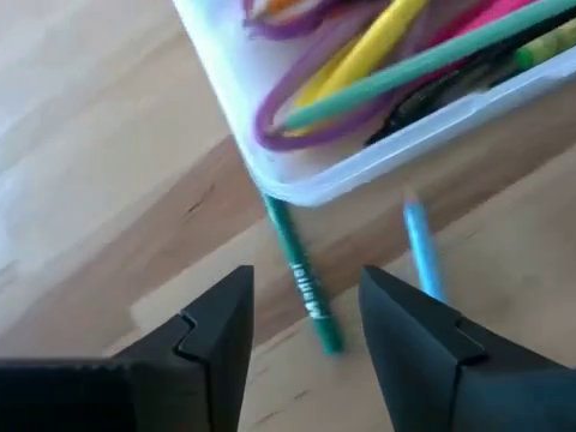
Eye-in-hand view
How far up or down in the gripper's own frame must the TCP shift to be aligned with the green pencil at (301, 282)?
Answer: 22 millimetres down
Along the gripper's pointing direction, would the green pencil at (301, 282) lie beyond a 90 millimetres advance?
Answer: no
